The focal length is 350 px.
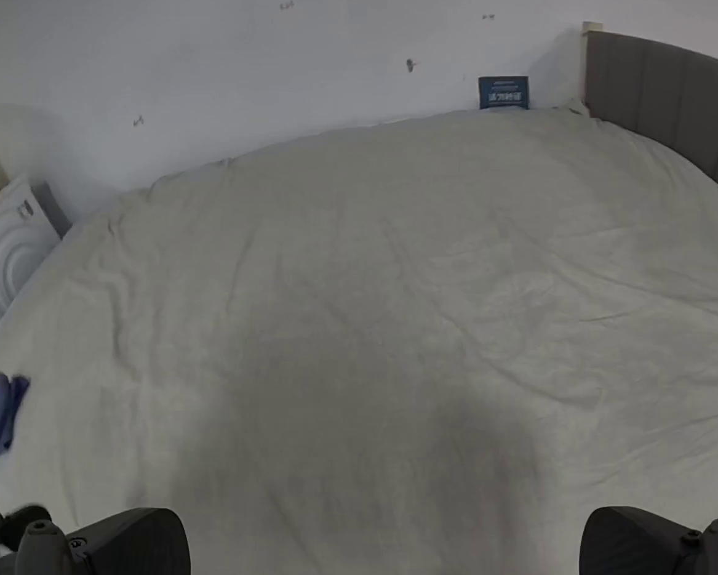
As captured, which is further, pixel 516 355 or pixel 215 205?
pixel 215 205

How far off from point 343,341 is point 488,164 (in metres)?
0.495

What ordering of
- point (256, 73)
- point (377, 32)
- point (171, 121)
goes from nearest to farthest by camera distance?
point (377, 32) → point (256, 73) → point (171, 121)

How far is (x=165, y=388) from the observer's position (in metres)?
0.375

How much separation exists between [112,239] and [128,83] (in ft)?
2.126

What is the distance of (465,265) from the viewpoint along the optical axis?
43.1 centimetres

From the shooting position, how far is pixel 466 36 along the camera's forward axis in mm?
915

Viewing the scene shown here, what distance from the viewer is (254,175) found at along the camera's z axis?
86.9 centimetres

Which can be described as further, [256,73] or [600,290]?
[256,73]

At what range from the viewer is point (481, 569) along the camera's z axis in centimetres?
18.6

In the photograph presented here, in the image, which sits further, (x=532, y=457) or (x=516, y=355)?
(x=516, y=355)

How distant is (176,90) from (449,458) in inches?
52.71

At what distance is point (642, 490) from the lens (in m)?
0.190

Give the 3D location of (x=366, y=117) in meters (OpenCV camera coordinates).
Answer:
(0.016, -0.577, 1.110)

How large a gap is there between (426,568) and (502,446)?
0.120m

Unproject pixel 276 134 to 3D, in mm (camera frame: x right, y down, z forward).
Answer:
(-289, -537, 1140)

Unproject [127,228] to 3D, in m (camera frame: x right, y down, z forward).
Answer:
(-0.646, -0.184, 0.842)

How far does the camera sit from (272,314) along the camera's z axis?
1.417 ft

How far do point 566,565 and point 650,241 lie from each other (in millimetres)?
448

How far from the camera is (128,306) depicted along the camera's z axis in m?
0.526

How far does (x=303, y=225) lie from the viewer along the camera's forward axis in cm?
58.8

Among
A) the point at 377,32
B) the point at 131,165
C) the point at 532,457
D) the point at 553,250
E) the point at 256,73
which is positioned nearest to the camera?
the point at 532,457

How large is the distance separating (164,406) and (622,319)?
1.756 feet
